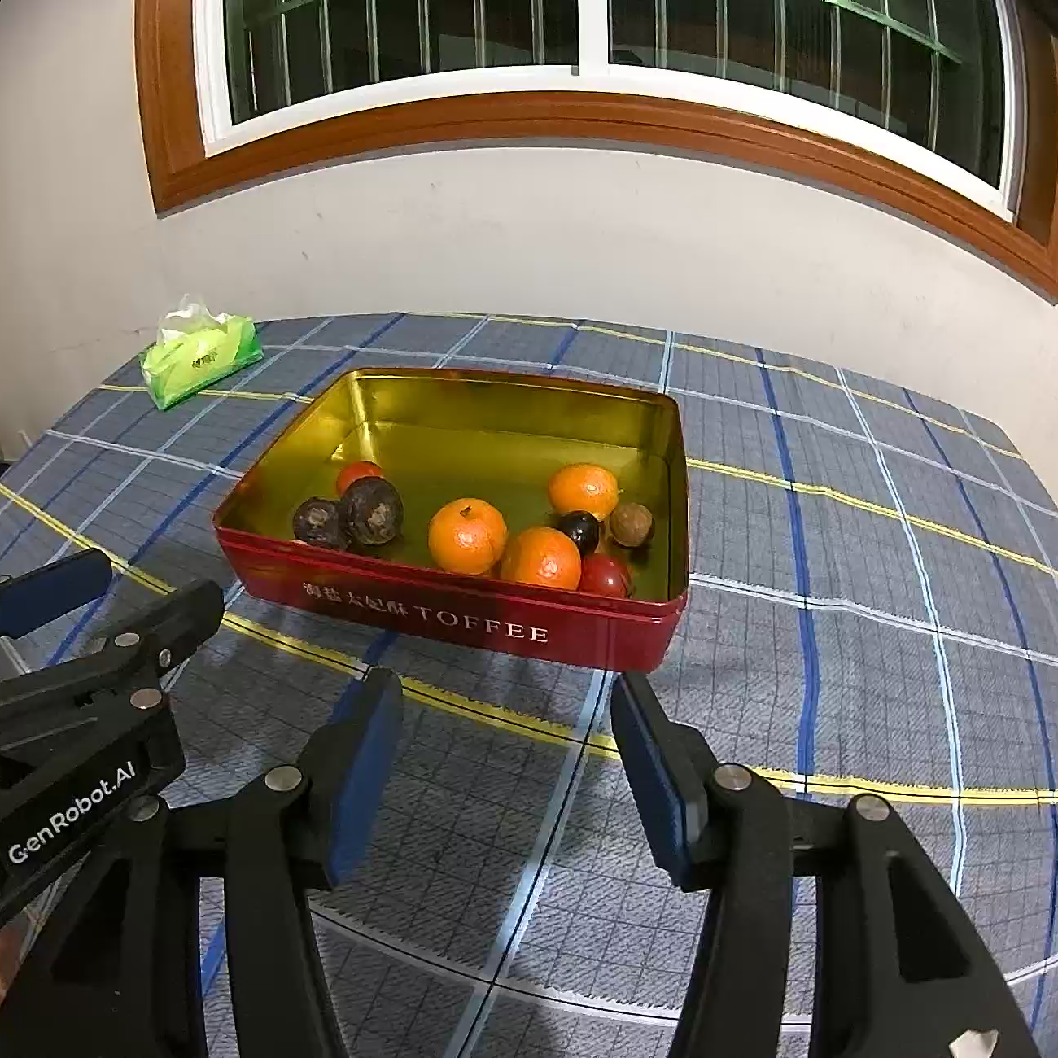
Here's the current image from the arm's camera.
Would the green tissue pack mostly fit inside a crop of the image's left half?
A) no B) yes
B)
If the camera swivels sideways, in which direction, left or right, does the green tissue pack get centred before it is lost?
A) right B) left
B)
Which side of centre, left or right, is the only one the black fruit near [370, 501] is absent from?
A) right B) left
A)
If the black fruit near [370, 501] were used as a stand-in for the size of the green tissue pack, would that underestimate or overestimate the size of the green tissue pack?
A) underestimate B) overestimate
A)
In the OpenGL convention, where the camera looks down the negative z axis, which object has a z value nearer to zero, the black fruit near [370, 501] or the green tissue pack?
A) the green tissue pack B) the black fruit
B)
